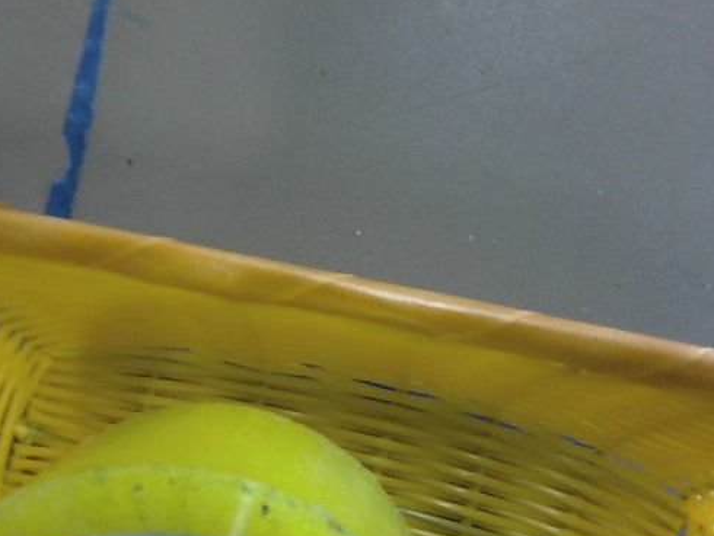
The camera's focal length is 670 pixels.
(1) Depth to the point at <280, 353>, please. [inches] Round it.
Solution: 9 in
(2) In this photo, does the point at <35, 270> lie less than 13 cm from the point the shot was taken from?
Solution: no
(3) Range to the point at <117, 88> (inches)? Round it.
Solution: 10 in
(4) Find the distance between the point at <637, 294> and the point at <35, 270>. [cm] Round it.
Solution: 20 cm
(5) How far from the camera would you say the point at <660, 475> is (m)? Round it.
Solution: 0.23 m
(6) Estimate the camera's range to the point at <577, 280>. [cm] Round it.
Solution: 24 cm
